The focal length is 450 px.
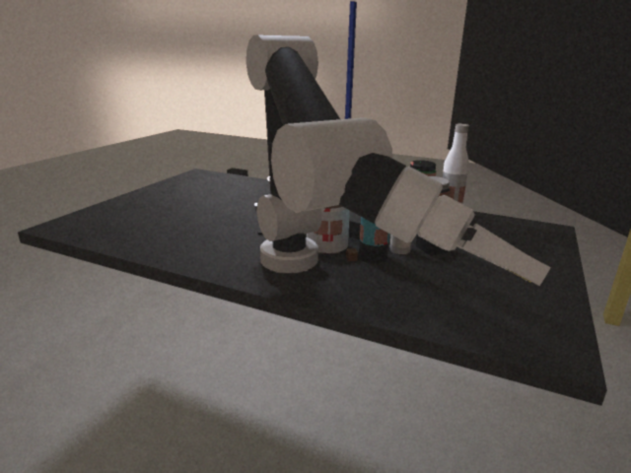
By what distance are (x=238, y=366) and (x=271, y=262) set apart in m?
1.21

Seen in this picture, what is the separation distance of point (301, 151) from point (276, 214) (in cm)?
39.2

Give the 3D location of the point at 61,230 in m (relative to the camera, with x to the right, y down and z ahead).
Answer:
(-0.585, -0.015, 1.036)

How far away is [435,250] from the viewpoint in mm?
946

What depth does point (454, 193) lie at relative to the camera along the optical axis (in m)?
1.13

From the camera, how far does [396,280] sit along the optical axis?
2.776ft

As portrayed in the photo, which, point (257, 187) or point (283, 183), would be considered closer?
point (283, 183)

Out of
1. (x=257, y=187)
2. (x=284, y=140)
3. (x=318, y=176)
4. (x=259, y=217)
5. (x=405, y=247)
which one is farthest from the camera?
(x=257, y=187)

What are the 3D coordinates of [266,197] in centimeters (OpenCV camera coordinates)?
(-9.0, -7.2, 83.0)

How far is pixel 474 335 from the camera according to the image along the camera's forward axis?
2.264 feet

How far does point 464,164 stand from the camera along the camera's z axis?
1103mm

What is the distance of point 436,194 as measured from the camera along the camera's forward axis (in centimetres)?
42.6

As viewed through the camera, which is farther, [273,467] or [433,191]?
[273,467]

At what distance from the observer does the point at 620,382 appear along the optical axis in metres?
1.88

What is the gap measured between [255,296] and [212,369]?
1256 millimetres

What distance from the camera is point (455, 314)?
74.2 centimetres

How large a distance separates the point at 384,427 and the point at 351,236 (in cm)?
94.1
